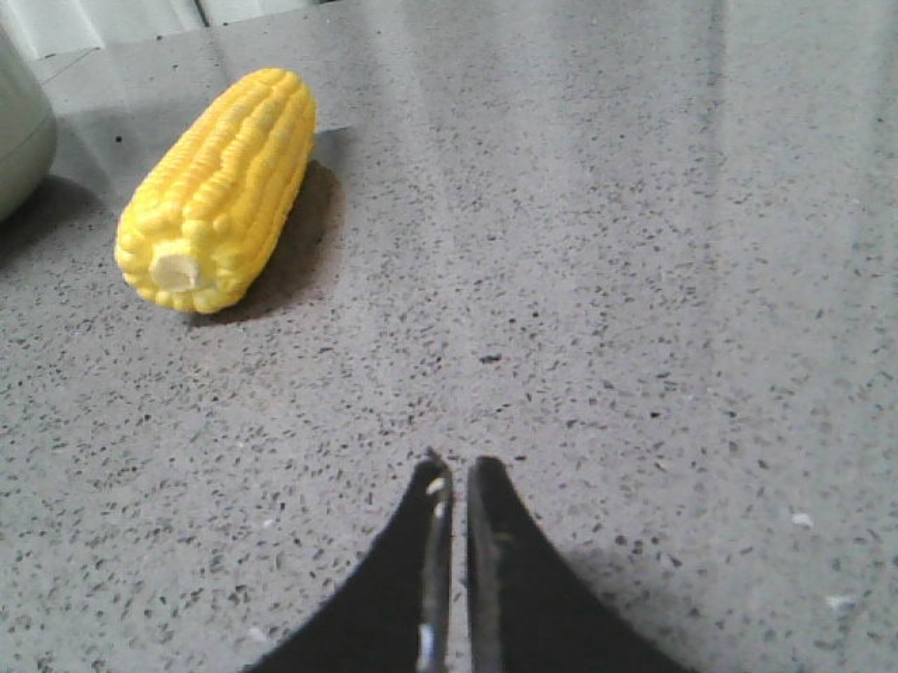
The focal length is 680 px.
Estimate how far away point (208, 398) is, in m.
0.21
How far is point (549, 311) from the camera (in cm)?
21.1
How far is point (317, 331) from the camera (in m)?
0.23
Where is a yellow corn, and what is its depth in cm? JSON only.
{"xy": [201, 225], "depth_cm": 21.7}
